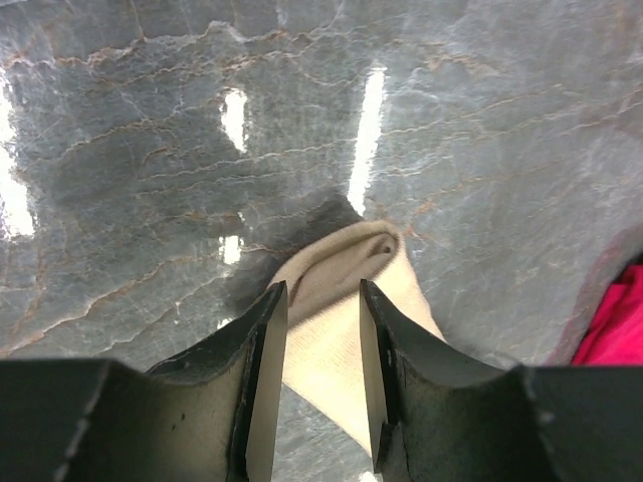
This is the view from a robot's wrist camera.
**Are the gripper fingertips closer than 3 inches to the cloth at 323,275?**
yes

